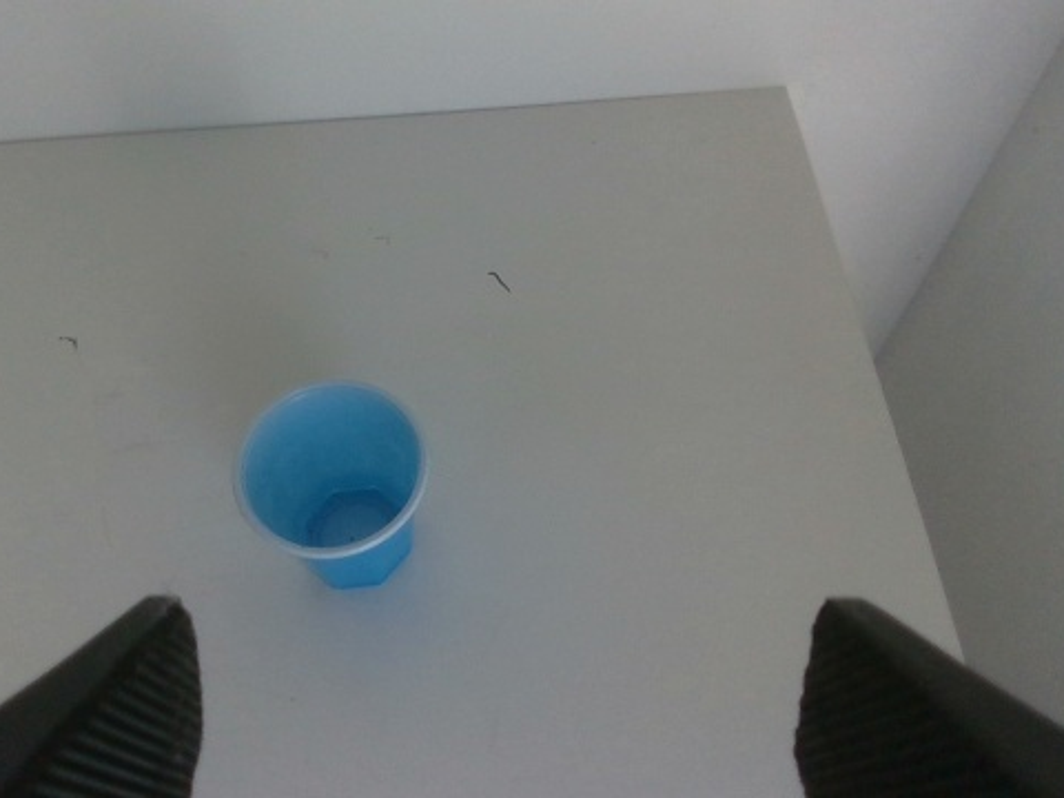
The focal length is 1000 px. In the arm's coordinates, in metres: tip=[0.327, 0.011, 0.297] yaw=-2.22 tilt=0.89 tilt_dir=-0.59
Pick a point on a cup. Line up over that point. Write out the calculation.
Cup: pixel (329, 484)
Where the gripper would land: below the image
Offset right in the image ≈ -0.081 m
Offset up in the image ≈ 0.157 m
Image right, in the arm's axes = (cos(yaw), sin(yaw)) = (cos(-2.22), sin(-2.22)) = (-0.605, -0.797)
Image up, in the arm's axes = (-sin(yaw), cos(yaw)) = (0.797, -0.605)
Move = offset right × image right + offset up × image up = -0.081 × (-0.605, -0.797) + 0.157 × (0.797, -0.605) = (0.174, -0.030) m
New position = tip + move = (0.327, 0.011) + (0.174, -0.030) = (0.501, -0.019) m
Distance to move = √(0.174² + (-0.030)²) = 0.177 m
Lined up before the move (within 0.02 m)? 0.177 ≥ 0.02, so no
